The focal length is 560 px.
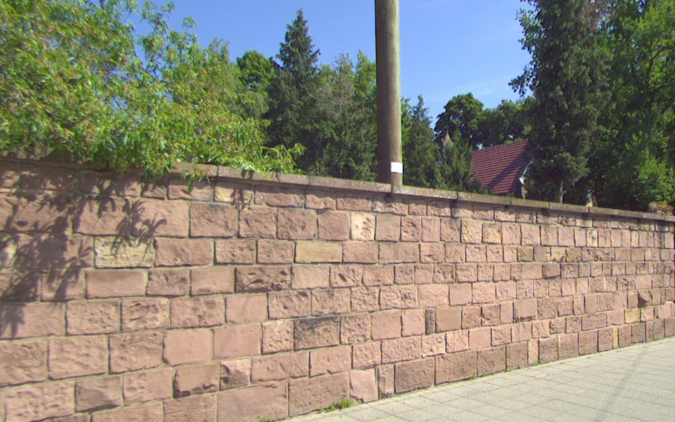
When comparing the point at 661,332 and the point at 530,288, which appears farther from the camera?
the point at 661,332

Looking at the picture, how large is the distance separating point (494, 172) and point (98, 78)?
48034 mm

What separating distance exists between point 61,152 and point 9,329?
1079 millimetres

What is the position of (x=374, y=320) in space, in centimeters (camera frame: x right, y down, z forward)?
(35, 97, 508)

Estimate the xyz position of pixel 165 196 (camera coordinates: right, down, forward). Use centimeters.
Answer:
(-121, -9, 417)

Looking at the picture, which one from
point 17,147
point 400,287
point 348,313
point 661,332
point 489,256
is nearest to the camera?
point 17,147

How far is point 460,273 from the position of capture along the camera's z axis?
5805 mm

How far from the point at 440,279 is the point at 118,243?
3085 millimetres

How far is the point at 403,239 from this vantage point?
5.41 metres

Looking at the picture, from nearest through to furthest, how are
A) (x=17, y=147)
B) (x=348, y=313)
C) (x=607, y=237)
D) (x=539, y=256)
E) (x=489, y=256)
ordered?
1. (x=17, y=147)
2. (x=348, y=313)
3. (x=489, y=256)
4. (x=539, y=256)
5. (x=607, y=237)

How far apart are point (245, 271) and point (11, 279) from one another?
1506mm

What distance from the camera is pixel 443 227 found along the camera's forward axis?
5713mm

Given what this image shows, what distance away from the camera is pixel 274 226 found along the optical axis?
4.63m

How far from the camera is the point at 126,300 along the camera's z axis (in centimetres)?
393

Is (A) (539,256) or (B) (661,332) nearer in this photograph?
(A) (539,256)

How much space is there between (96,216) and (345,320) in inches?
84.1

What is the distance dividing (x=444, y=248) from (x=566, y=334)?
2465mm

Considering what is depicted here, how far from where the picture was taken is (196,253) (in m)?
4.22

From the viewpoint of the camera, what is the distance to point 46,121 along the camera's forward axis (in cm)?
377

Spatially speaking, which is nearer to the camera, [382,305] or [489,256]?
[382,305]

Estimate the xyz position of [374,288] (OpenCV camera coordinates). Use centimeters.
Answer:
(35, 69, 514)

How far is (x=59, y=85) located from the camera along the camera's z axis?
399cm

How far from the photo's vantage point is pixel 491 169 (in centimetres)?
5024
